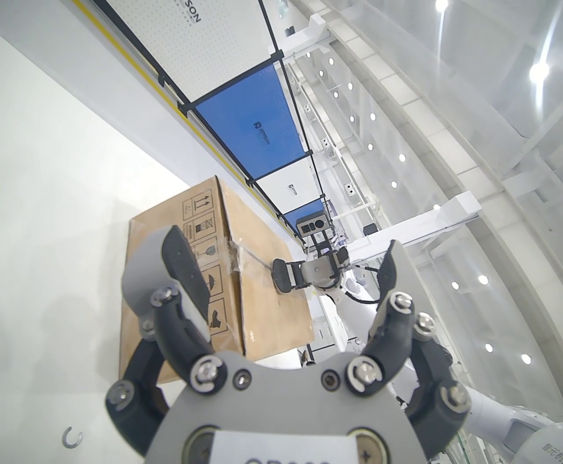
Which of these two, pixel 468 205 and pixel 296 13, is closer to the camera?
pixel 468 205

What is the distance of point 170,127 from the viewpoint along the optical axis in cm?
179.7

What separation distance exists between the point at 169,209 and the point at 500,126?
5.836 metres

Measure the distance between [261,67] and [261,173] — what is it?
1.439m

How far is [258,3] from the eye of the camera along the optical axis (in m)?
1.566

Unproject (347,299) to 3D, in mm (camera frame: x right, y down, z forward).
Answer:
(133, 147, 453)

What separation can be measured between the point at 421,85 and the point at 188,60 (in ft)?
18.049

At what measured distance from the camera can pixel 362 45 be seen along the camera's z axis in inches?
211.53

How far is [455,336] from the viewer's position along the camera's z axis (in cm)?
522.5

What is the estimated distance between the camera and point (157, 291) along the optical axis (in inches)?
2.86

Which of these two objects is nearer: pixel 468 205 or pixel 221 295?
pixel 221 295

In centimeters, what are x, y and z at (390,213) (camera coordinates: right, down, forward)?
(323.0, -58.0, 643.5)

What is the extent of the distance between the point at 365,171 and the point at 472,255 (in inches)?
146.86

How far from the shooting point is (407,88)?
16.129 feet

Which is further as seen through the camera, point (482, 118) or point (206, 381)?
point (482, 118)

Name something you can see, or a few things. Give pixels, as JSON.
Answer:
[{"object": "ring", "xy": [72, 437]}, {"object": "box", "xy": [264, 246]}]

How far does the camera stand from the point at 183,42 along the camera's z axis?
1.654m

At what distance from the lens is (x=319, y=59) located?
22.138 feet
